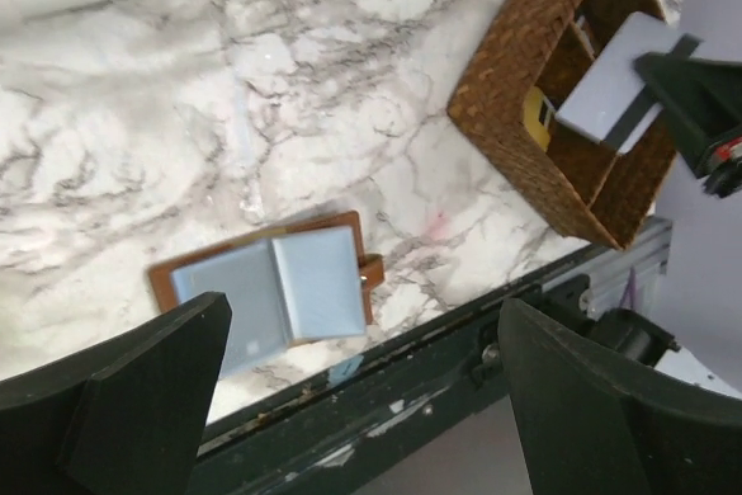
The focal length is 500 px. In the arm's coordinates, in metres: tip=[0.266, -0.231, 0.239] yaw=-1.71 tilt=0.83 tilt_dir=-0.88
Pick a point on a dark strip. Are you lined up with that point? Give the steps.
Dark strip: pixel (688, 43)
Going straight down, the gripper lands at: (165, 198)
Error right in the image ≈ 0.286 m
Error up in the image ≈ 0.096 m
Image right, in the arm's axes = (cos(yaw), sin(yaw)) = (cos(-1.71), sin(-1.71)) = (-0.139, -0.990)
Image up, in the arm's axes = (-sin(yaw), cos(yaw)) = (0.990, -0.139)
Move = error right × image right + error up × image up = 0.286 × (-0.139, -0.990) + 0.096 × (0.990, -0.139) = (0.055, -0.296) m
New position = tip + move = (0.266, -0.231) + (0.055, -0.296) = (0.321, -0.527) m
Distance to move = √(0.055² + (-0.296)²) = 0.301 m
Lined up (within 0.02 m)? 0.301 ≥ 0.02, so no
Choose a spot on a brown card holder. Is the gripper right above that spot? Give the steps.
Brown card holder: pixel (372, 269)
Going straight down, the gripper lands at: (165, 198)
Error right in the image ≈ 0.139 m
Error up in the image ≈ -0.067 m
Image right, in the arm's axes = (cos(yaw), sin(yaw)) = (cos(-1.71), sin(-1.71)) = (-0.139, -0.990)
Image up, in the arm's axes = (-sin(yaw), cos(yaw)) = (0.990, -0.139)
Move = error right × image right + error up × image up = 0.139 × (-0.139, -0.990) + (-0.067) × (0.990, -0.139) = (-0.086, -0.128) m
New position = tip + move = (0.266, -0.231) + (-0.086, -0.128) = (0.180, -0.359) m
Distance to move = √((-0.086)² + (-0.128)²) = 0.154 m
Lined up (within 0.02 m)? 0.154 ≥ 0.02, so no
